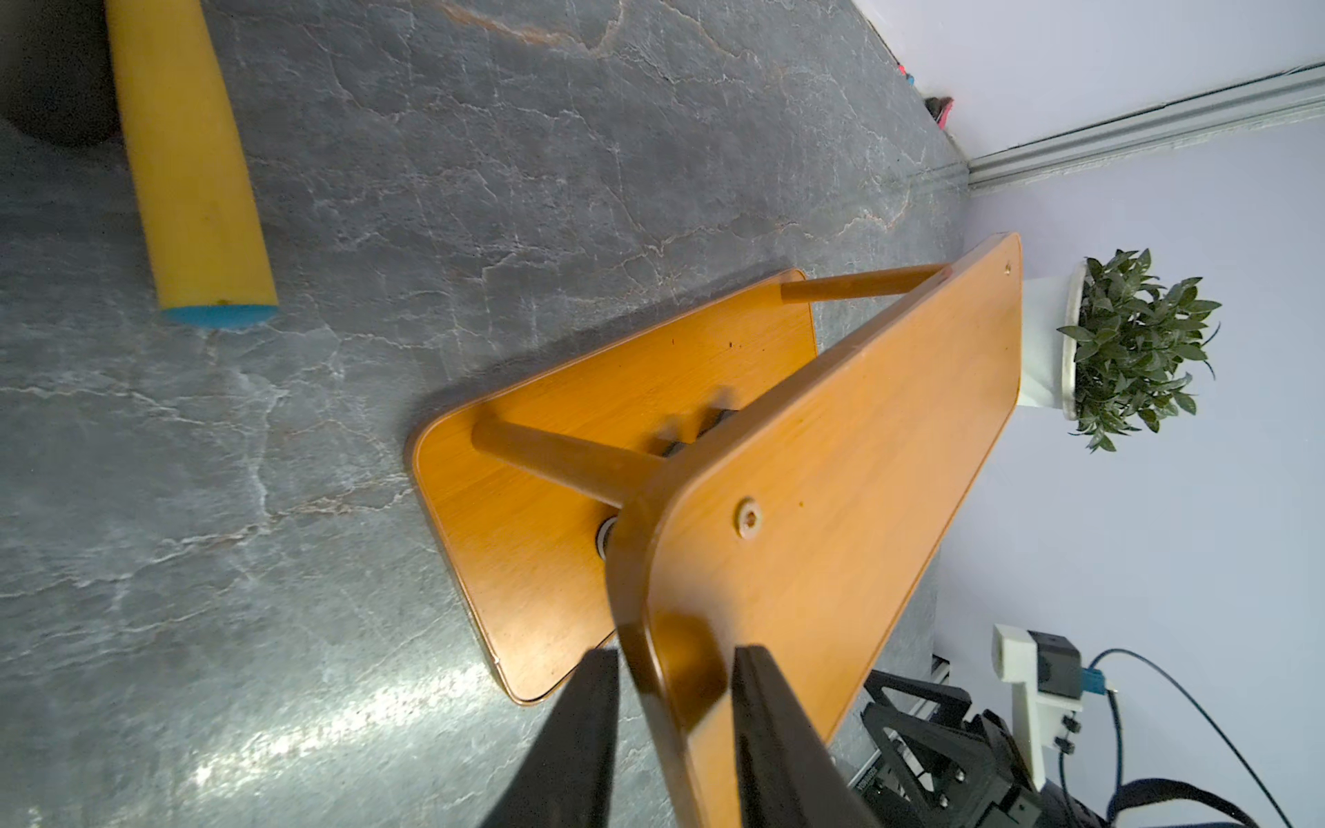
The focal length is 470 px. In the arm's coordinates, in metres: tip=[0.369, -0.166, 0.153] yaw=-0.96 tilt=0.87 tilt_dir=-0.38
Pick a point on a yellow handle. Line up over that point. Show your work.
Yellow handle: pixel (189, 158)
Spot straight below the gripper: (668, 672)
Gap right in the image ≈ -0.067 m
Gap up in the image ≈ 0.112 m
Image right, in the arm's axes = (cos(yaw), sin(yaw)) = (cos(-0.96), sin(-0.96)) = (0.574, -0.819)
Image up, in the arm's axes = (-sin(yaw), cos(yaw)) = (0.819, 0.574)
Move = gap right × image right + gap up × image up = -0.067 × (0.574, -0.819) + 0.112 × (0.819, 0.574) = (0.053, 0.119) m
Target = tip + move = (0.369, -0.166) + (0.053, 0.119) = (0.422, -0.047) m
Length of the move = √(0.053² + 0.119²) = 0.130 m
Lined up to begin with (within 0.02 m)? 0.130 ≥ 0.02, so no
